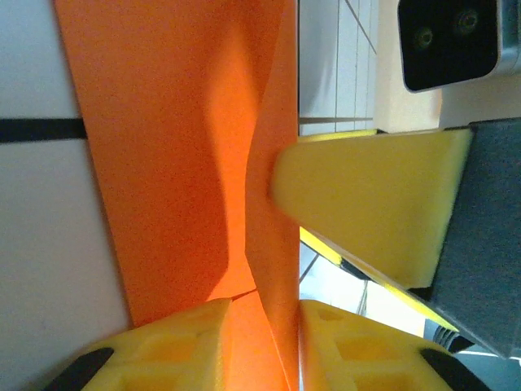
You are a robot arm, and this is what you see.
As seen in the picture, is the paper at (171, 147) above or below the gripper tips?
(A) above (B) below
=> (A) above
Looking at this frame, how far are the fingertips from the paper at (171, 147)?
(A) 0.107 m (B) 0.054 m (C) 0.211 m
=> (B) 0.054 m
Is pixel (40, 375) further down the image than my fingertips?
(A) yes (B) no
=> (A) yes
